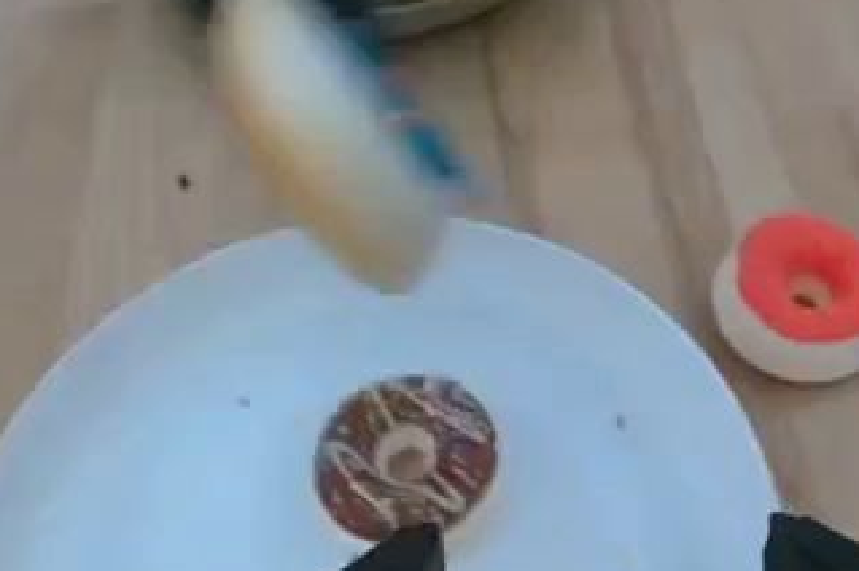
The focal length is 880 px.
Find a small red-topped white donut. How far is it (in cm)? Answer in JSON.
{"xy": [798, 284], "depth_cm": 24.8}
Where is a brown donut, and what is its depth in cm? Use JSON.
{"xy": [410, 432], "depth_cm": 22.0}
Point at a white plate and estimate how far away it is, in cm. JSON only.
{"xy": [146, 537], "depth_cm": 22.3}
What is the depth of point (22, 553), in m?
0.21
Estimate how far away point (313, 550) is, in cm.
22.2
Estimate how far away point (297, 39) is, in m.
0.11
